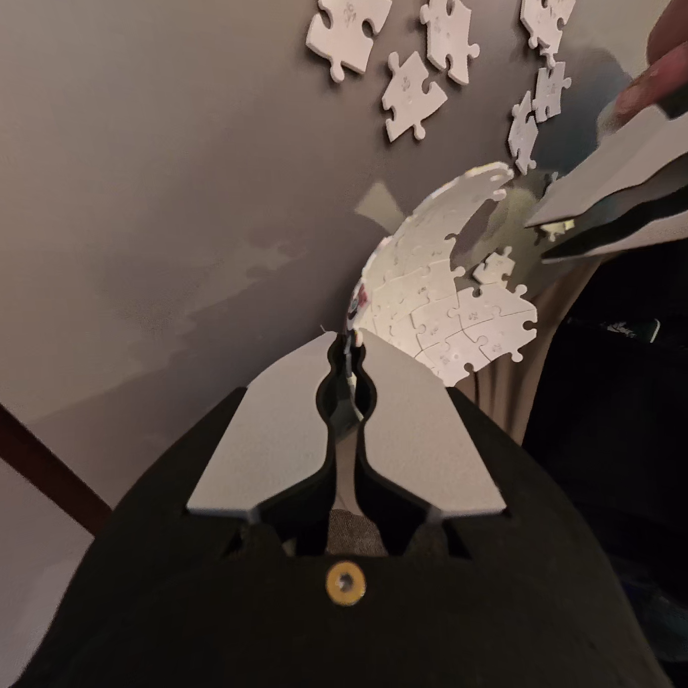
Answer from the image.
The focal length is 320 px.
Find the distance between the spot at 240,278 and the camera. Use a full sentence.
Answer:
The spot at 240,278 lies at roughly 13.1 cm from the camera.
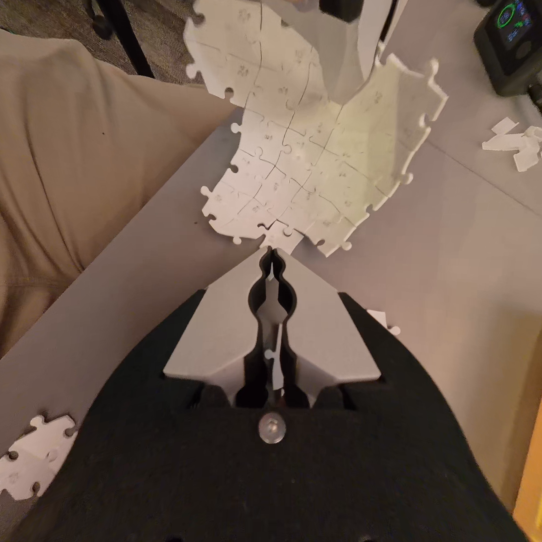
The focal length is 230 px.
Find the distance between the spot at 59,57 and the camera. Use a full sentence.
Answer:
The spot at 59,57 lies at roughly 19.0 cm from the camera.
